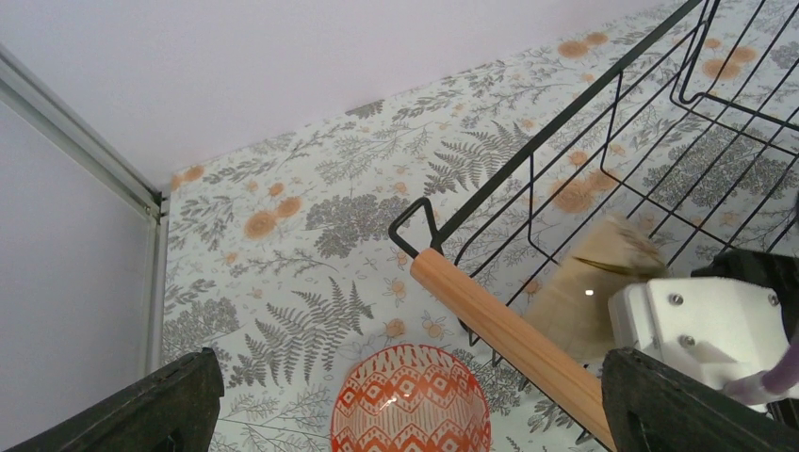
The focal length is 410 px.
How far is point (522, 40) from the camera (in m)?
0.585
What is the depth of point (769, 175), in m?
0.414
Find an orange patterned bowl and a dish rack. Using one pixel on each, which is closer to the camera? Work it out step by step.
Orange patterned bowl: pixel (412, 407), depth ≈ 34.3 cm
Dish rack: pixel (677, 112), depth ≈ 48.2 cm
Comparison: 34.3 < 48.2
Closer to the camera: orange patterned bowl
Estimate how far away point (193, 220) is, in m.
0.522
